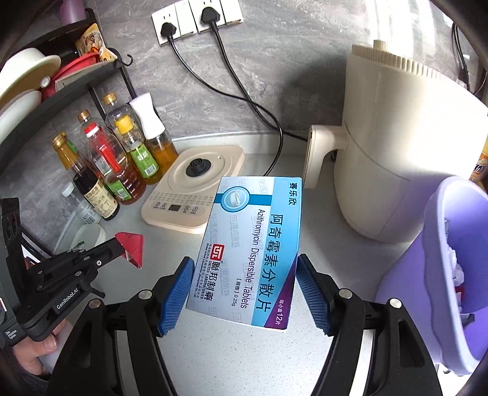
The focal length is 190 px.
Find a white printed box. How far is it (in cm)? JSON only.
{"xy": [243, 281], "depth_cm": 10.2}
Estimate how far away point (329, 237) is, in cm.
26.6
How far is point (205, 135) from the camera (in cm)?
43.2
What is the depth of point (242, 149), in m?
0.401
